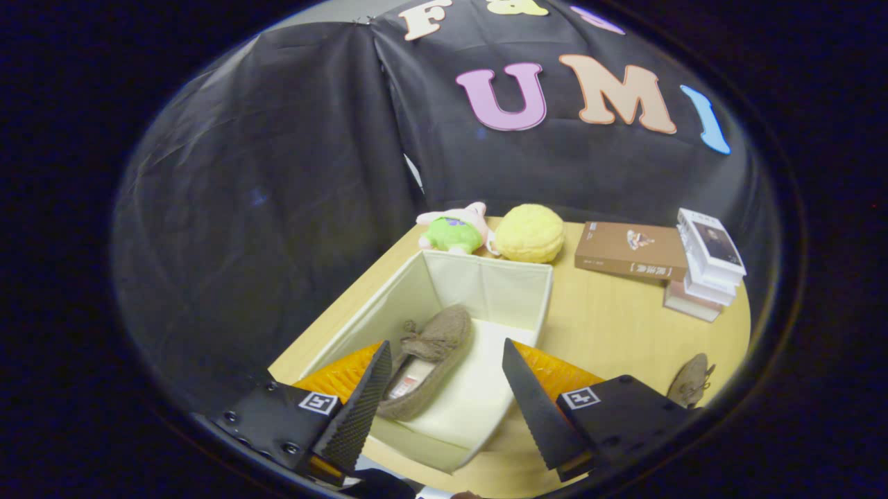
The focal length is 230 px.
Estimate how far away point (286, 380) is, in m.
0.382
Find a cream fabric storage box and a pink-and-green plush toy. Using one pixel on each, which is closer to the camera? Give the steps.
Cream fabric storage box: pixel (513, 277), depth ≈ 29.0 cm
Pink-and-green plush toy: pixel (454, 230), depth ≈ 55.2 cm
Comparison: 29.0 < 55.2
Answer: cream fabric storage box
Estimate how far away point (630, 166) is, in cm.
51.6
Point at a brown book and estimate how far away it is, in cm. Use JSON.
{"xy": [630, 251], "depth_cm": 39.5}
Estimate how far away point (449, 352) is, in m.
0.308
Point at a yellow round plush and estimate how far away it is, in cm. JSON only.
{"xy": [529, 233], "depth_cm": 47.4}
